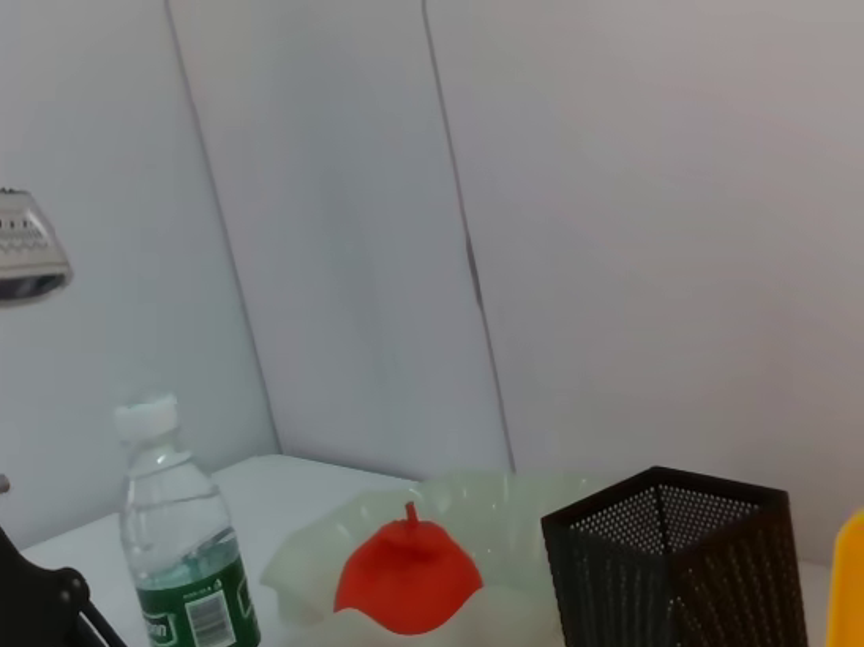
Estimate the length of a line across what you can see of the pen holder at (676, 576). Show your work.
Real size ≈ 9.6 cm
Edges: (564, 632), (801, 601)
Size in the image = √((801 − 564)² + (632 − 601)²) = 239 px
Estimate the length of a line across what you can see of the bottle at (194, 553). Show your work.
Real size ≈ 5.7 cm
Edges: (131, 571), (235, 542)
Size in the image = √((235 − 131)² + (571 − 542)²) = 108 px
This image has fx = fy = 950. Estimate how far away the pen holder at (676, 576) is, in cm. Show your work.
Depth = focal length × real size / size in the image = 950 × 9.6 / 239 = 38.2 cm
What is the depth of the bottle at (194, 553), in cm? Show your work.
Depth = focal length × real size / size in the image = 950 × 5.7 / 108 = 50.1 cm
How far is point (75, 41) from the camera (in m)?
0.946
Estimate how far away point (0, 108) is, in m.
0.910
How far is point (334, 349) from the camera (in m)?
0.929
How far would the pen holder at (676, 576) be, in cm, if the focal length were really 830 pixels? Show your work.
Depth = focal length × real size / size in the image = 830 × 9.6 / 239 = 33.3 cm
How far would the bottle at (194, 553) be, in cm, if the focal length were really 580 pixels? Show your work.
Depth = focal length × real size / size in the image = 580 × 5.7 / 108 = 30.6 cm
